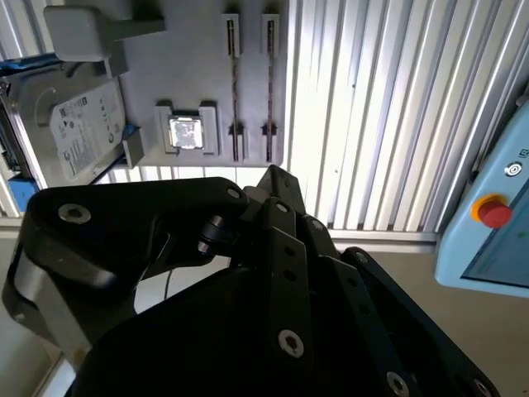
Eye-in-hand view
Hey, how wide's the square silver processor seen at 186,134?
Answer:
3.6 cm
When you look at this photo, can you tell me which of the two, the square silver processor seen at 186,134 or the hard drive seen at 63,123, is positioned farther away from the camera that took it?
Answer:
The square silver processor
